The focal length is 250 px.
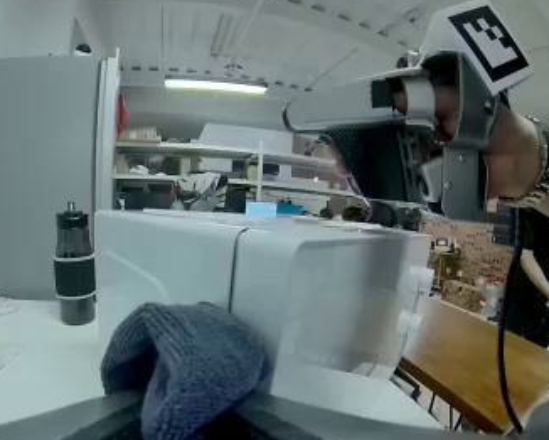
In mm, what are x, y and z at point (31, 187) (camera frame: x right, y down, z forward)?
(-649, -122, 499)

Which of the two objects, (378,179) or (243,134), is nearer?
(378,179)

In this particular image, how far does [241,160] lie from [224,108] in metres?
0.82

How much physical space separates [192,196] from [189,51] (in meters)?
2.26

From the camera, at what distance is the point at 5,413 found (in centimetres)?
13.7

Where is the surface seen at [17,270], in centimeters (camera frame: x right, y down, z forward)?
(-71.2, 11.9, 47.0)

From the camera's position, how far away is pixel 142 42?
7.815 feet

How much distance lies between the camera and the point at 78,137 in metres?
0.57

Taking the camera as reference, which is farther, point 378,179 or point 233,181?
point 233,181

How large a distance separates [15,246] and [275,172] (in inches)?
151.63

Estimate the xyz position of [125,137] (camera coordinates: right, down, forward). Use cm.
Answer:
(-173.1, -108.8, 274.1)

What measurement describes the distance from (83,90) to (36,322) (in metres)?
0.66

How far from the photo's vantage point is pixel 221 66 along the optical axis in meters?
3.12

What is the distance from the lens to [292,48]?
111.02 inches

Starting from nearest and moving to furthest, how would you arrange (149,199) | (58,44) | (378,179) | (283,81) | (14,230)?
(378,179), (14,230), (58,44), (149,199), (283,81)

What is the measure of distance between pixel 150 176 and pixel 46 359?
119.87 inches

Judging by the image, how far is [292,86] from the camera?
380.0cm

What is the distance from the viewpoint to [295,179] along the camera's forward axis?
14.432ft

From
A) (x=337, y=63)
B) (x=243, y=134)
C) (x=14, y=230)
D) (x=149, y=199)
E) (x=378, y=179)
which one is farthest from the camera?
(x=243, y=134)

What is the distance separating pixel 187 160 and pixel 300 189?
1.70 metres

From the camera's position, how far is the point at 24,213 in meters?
0.49

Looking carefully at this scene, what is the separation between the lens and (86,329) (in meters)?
0.40

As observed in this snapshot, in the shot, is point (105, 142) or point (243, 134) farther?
point (243, 134)
